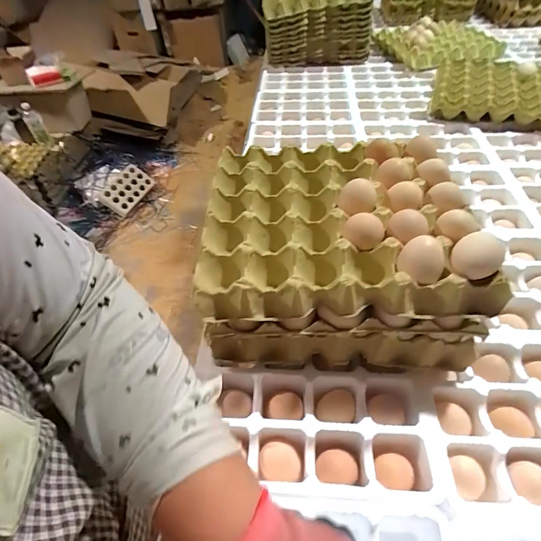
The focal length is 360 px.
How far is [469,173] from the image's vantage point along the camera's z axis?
0.692m

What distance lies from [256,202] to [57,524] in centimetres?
35.1

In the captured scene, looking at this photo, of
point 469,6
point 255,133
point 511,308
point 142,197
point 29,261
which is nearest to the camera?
point 29,261

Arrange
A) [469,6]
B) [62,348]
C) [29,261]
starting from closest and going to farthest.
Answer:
[29,261] → [62,348] → [469,6]

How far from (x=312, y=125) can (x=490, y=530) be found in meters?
0.770

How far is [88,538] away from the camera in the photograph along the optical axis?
24.8 cm

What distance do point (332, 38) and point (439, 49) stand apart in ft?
0.996

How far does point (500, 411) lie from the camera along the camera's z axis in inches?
15.81

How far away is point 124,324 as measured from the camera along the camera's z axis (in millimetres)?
255

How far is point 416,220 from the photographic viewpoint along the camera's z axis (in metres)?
0.385

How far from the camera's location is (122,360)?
24.1 centimetres

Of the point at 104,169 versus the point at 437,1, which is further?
the point at 104,169

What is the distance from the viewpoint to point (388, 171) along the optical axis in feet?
1.488

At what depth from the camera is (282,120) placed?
34.21 inches

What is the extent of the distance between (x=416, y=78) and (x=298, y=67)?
33.6cm

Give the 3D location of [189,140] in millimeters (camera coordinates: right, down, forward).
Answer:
(-591, -946, 2654)

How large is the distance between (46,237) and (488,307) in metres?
0.361

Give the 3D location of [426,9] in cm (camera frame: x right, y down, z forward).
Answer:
(57.1, -95.5, 133.0)

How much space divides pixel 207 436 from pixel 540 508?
309mm

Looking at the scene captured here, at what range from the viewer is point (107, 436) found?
0.751 ft

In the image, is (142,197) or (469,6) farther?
(142,197)

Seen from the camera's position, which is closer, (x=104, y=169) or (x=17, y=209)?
(x=17, y=209)

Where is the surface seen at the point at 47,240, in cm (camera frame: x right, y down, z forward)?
(-13.9, -1.9, 22.8)
